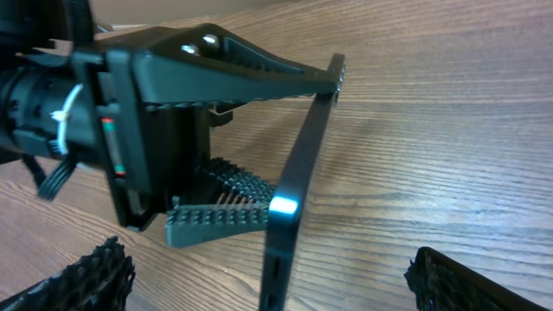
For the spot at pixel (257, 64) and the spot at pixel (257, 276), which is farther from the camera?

The spot at pixel (257, 276) is farther.

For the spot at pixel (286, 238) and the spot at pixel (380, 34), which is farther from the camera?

The spot at pixel (380, 34) is farther.

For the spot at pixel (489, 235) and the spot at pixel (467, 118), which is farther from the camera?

The spot at pixel (467, 118) is farther.

